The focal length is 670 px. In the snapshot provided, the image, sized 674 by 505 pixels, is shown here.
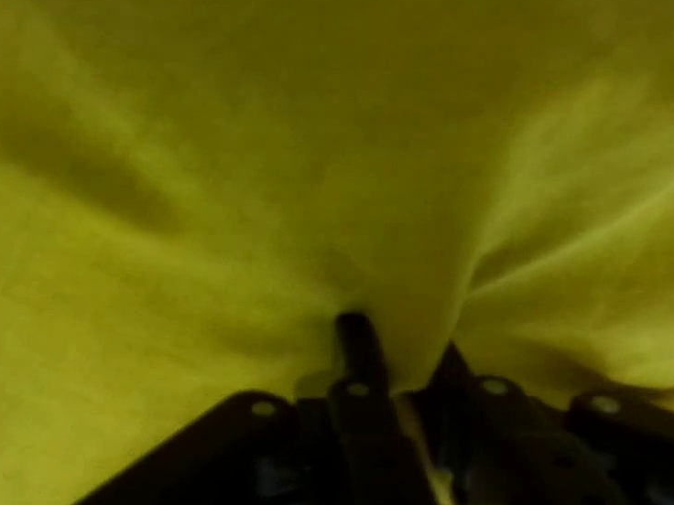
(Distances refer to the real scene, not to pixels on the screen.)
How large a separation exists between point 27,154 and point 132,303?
44 mm

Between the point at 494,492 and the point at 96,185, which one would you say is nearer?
the point at 494,492

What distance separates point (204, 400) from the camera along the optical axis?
0.548 ft

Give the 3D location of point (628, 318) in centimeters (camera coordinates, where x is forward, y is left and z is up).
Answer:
(16.9, -7.0, -1.6)

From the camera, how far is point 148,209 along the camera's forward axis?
15.5cm

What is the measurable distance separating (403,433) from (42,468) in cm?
11.7

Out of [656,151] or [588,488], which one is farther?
[656,151]

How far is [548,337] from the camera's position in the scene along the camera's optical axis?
0.170m

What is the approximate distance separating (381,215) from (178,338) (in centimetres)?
6.0

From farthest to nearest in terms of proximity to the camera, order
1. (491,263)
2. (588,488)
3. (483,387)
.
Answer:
1. (491,263)
2. (483,387)
3. (588,488)

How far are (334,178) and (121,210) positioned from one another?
5.2 cm

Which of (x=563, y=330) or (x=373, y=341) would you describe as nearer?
(x=373, y=341)

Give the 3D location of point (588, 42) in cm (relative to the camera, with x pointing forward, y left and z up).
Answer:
(13.7, -4.8, 4.1)

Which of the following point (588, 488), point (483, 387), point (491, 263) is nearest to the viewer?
point (588, 488)

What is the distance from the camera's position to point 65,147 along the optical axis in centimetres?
15.5

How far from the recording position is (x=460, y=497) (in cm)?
13.3

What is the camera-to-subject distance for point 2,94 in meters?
0.155

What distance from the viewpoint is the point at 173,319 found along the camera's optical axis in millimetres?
163

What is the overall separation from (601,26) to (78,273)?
0.127 meters

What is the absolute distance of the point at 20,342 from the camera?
0.168 m

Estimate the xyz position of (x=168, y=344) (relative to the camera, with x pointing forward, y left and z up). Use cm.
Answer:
(16.5, 4.3, -2.3)

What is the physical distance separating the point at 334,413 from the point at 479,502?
0.030m

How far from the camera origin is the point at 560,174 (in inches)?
5.79
